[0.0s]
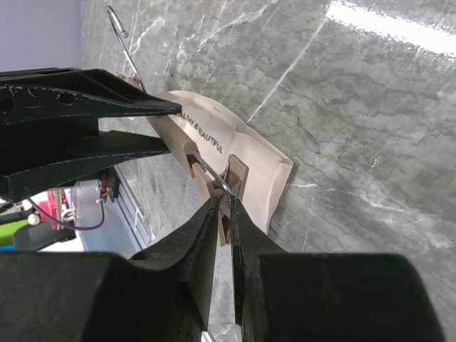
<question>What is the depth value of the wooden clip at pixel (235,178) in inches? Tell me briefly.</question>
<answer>It's roughly 6.8 inches from the lens.</answer>
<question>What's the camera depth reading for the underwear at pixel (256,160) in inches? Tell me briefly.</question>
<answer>Around 10.0 inches.</answer>
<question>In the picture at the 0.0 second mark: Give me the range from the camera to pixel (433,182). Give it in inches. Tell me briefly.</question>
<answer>Approximately 5.9 inches.</answer>
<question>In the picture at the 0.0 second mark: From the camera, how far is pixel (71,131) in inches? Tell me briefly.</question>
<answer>Around 7.9 inches.</answer>
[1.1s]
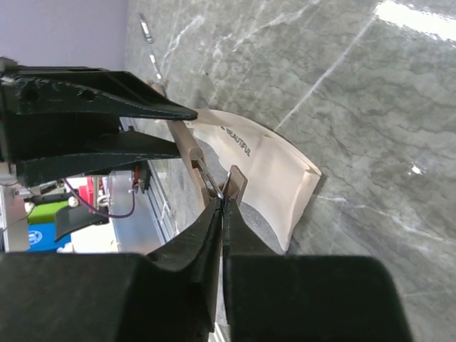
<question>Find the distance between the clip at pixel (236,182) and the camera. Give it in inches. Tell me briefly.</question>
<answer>That's 6.3 inches.</answer>
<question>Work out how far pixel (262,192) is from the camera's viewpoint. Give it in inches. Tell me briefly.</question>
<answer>10.5 inches, roughly.</answer>
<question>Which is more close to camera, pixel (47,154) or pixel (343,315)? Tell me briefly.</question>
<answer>Looks like pixel (343,315).</answer>
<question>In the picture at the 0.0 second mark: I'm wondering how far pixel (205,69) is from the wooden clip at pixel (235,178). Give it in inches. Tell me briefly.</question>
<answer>About 6.9 inches, straight-line.</answer>
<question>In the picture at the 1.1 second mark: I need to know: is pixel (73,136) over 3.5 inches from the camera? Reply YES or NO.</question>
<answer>YES.</answer>
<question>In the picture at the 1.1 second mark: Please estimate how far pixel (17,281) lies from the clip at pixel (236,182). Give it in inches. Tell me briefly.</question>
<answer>Approximately 5.1 inches.</answer>
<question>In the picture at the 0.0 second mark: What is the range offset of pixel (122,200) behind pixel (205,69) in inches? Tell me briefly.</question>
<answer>11.6 inches farther.</answer>
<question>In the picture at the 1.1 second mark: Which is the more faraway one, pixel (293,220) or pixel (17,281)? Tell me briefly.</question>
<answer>I'd go with pixel (293,220).</answer>
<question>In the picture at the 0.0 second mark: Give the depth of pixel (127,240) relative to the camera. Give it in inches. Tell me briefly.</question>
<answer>It's 23.4 inches away.</answer>
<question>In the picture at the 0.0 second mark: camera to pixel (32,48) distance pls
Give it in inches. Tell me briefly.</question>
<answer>Approximately 27.3 inches.</answer>
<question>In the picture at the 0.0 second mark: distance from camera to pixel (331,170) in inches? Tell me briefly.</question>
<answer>The camera is 7.7 inches from pixel (331,170).</answer>
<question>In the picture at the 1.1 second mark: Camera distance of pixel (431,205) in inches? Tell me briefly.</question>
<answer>The depth is 5.8 inches.</answer>
